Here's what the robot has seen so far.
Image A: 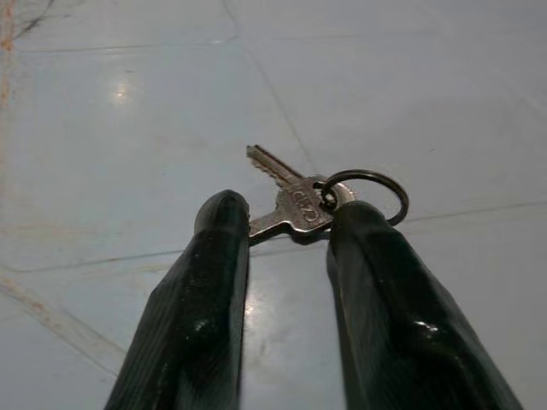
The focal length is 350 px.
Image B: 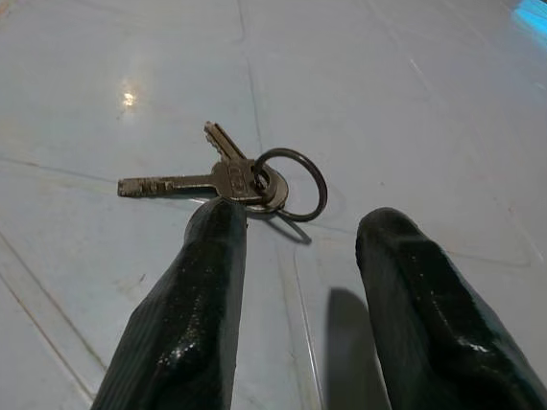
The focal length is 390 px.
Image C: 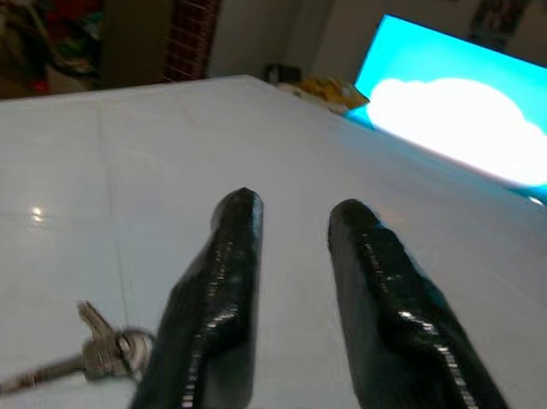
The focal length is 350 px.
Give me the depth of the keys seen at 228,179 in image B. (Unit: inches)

5.2

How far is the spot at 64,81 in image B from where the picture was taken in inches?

5.9

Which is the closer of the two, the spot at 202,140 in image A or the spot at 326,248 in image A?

spot at 326,248 in image A

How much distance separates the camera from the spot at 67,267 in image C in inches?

7.8

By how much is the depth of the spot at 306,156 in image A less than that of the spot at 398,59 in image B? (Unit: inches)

4.8

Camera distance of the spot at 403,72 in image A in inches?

6.9

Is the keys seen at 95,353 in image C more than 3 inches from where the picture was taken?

Yes.

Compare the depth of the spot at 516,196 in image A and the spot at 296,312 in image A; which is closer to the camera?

spot at 296,312 in image A

